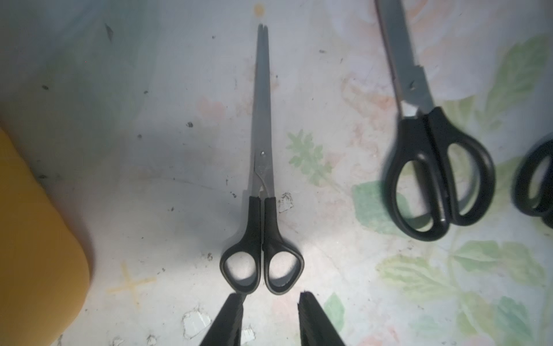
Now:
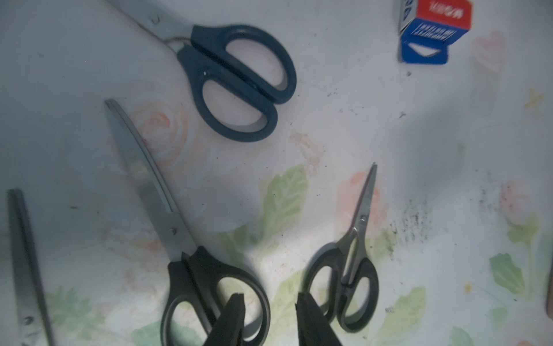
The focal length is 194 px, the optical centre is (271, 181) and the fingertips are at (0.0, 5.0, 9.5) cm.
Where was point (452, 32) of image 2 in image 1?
out of view
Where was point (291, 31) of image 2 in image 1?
out of view
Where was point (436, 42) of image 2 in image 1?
out of view
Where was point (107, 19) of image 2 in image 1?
out of view
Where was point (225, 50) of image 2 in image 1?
out of view
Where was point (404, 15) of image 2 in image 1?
out of view
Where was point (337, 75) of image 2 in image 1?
out of view
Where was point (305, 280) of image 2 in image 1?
[523, 169]
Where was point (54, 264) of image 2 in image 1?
[299, 106]
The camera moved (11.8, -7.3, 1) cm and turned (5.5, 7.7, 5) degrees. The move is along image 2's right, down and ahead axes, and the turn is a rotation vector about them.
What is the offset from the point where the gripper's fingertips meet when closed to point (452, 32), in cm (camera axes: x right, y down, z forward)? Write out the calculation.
In image 1: out of view, so can't triangulate
Depth ≈ 13.6 cm
Right of the camera ≈ 12.7 cm
Down from the camera ≈ -9.8 cm
Offset = (right, down, depth) − fingertips = (12.7, -9.8, 13.6) − (0.0, 5.0, 9.5) = (12.7, -14.8, 4.1) cm
Would closing now pinch that exact spot? no
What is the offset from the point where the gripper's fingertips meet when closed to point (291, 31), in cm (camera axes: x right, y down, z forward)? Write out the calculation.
In image 1: out of view, so can't triangulate
Depth ≈ 12.9 cm
Right of the camera ≈ 1.3 cm
Down from the camera ≈ -9.4 cm
Offset = (right, down, depth) − fingertips = (1.3, -9.4, 12.9) − (0.0, 5.0, 9.5) = (1.3, -14.4, 3.4) cm
Would closing now pinch that exact spot? no
